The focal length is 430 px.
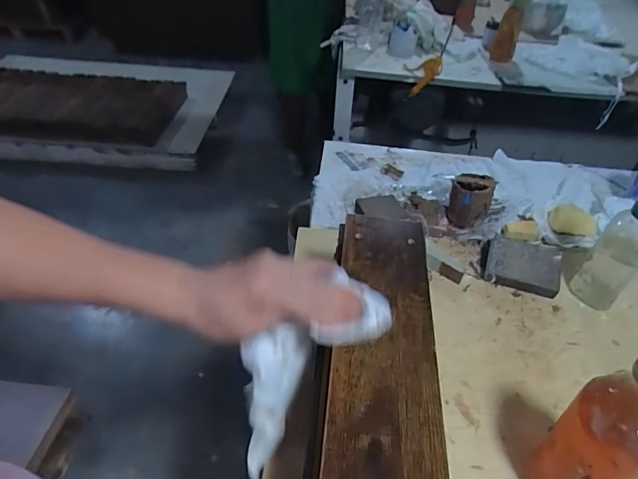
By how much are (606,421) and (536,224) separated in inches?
16.64

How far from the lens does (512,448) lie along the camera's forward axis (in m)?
0.44

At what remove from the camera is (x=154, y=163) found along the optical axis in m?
2.25

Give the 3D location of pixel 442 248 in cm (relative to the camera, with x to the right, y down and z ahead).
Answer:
(19.0, 1.4, 65.7)

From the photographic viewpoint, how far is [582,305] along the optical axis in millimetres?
586

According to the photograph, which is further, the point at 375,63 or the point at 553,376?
the point at 375,63

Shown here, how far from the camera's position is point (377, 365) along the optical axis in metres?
0.34

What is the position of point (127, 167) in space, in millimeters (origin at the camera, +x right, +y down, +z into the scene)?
(-978, -367, 2296)

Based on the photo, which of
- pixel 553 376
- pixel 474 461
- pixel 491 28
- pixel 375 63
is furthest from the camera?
pixel 491 28

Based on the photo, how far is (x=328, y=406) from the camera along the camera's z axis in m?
0.32

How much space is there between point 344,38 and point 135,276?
3.874ft

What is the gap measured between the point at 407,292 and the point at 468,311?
209 millimetres

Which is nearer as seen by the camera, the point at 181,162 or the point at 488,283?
the point at 488,283

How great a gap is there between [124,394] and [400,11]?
1427mm

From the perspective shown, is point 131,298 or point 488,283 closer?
point 131,298

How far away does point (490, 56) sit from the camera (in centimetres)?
125.1

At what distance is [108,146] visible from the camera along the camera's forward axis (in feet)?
7.53

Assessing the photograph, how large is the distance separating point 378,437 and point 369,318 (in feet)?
0.32

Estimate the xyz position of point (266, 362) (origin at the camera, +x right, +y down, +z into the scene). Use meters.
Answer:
(-0.047, 0.111, 0.395)

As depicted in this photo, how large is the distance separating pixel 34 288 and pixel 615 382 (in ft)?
1.48

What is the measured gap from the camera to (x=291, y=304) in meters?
0.35

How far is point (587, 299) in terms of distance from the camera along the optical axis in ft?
1.92

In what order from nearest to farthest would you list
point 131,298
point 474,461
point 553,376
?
1. point 131,298
2. point 474,461
3. point 553,376
